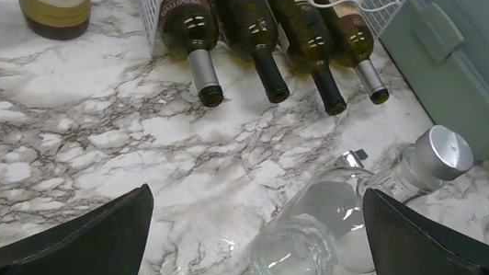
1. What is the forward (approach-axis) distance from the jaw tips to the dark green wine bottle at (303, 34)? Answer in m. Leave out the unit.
0.388
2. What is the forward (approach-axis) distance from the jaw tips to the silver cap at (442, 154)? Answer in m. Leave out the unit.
0.049
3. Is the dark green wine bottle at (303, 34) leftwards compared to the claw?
No.
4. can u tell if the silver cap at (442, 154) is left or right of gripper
right
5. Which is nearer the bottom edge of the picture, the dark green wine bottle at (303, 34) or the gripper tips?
The gripper tips.
